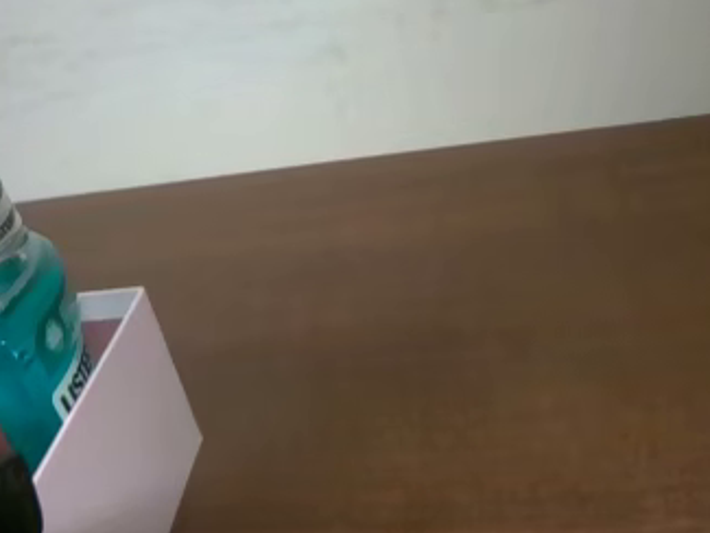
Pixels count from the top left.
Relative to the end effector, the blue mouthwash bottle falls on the left.
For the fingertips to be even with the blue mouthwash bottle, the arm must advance 12 cm.
